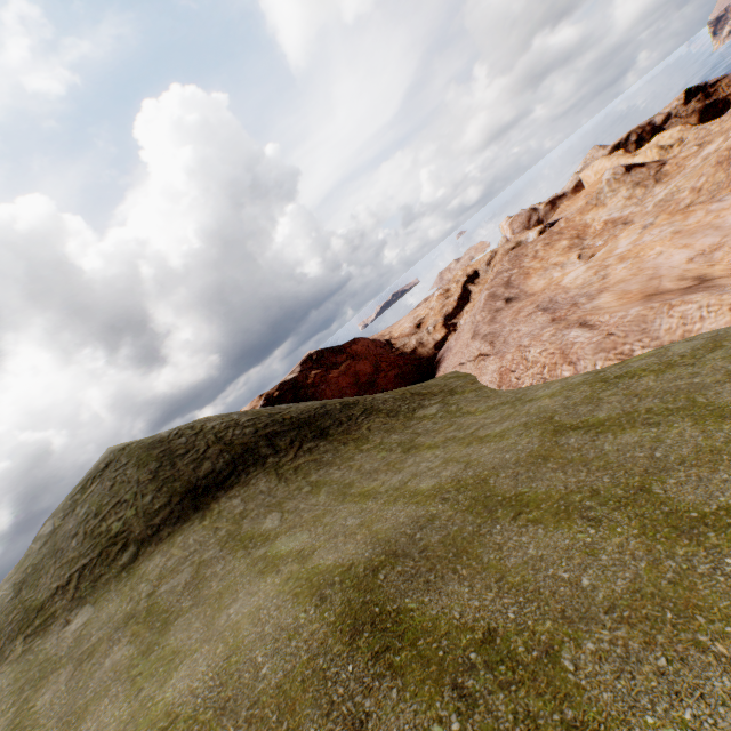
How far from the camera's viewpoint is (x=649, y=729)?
289 centimetres

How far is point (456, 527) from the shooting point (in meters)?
6.81

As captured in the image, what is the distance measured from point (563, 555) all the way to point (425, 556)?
86.1 inches

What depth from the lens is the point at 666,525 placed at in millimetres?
4746

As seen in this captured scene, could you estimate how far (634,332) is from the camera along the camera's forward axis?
480 inches

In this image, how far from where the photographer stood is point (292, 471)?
15.7 metres

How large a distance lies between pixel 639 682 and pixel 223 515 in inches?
546

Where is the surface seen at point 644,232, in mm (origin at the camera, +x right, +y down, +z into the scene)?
(15245, -7264, 19953)

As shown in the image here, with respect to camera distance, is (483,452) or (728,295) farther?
(728,295)

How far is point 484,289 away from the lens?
34125 mm

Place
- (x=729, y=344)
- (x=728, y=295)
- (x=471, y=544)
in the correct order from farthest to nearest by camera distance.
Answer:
1. (x=728, y=295)
2. (x=729, y=344)
3. (x=471, y=544)

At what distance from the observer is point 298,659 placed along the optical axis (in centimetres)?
496

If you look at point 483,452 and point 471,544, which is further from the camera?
point 483,452

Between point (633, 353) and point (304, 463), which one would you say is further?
point (304, 463)

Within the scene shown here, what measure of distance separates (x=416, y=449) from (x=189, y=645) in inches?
337

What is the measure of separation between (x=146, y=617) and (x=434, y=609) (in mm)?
9618

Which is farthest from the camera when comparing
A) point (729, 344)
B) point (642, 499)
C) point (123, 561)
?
point (123, 561)

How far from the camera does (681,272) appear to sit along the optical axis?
14.8 m

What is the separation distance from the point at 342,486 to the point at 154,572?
6.94 metres

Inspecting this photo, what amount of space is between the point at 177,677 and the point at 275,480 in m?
9.03

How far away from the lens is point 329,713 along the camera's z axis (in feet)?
13.0

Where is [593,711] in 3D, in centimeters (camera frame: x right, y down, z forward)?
(198, 301, 318)

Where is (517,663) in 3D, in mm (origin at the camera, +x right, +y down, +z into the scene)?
(1621, 3164, 3887)
